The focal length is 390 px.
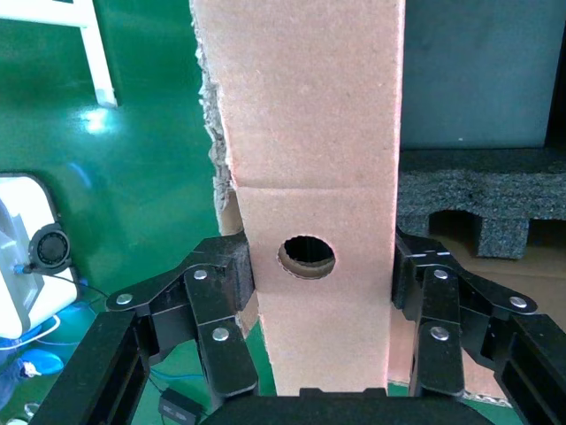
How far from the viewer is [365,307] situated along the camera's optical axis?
14.9cm

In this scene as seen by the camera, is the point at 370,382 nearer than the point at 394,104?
No

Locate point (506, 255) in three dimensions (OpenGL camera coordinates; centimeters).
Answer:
(22.7, -4.4, -37.9)

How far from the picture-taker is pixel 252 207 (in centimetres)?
13.8

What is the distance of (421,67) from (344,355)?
0.353 meters

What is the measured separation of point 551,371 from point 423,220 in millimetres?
327

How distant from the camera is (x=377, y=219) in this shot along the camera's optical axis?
13.1 cm

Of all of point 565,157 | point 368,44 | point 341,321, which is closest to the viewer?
point 368,44

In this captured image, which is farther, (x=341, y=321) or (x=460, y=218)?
(x=460, y=218)

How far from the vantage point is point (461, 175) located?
1.190ft

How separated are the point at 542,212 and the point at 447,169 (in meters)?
0.094

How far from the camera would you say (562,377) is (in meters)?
0.081

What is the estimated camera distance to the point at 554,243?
39.6 centimetres

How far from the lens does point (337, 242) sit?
138 millimetres

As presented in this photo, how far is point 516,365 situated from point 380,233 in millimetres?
56

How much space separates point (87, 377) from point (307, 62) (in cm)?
9.7

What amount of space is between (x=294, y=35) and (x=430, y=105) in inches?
14.25

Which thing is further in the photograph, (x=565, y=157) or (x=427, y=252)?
(x=565, y=157)

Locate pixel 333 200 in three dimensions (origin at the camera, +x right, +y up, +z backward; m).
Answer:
(0.017, 0.004, -0.131)

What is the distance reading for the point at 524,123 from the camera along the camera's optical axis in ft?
1.314

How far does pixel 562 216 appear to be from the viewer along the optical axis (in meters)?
0.339

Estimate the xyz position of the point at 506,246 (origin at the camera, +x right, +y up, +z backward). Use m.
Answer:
(0.225, -0.034, -0.375)

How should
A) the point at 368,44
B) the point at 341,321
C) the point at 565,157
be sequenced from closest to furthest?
the point at 368,44
the point at 341,321
the point at 565,157
